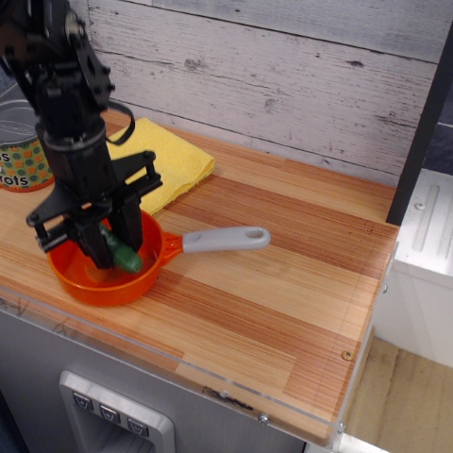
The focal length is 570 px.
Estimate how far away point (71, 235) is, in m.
0.399
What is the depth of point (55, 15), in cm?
29.1
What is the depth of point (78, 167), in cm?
36.8
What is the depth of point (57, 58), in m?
0.312
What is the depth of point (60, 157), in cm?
37.2
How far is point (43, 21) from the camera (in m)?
0.282
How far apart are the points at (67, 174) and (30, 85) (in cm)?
6.2
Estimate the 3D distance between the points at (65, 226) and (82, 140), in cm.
7.0
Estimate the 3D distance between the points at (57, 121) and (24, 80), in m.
0.030
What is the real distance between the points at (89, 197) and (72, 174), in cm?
2.2
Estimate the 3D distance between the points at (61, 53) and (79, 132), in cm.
6.0
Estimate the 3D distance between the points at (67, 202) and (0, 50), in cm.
11.9
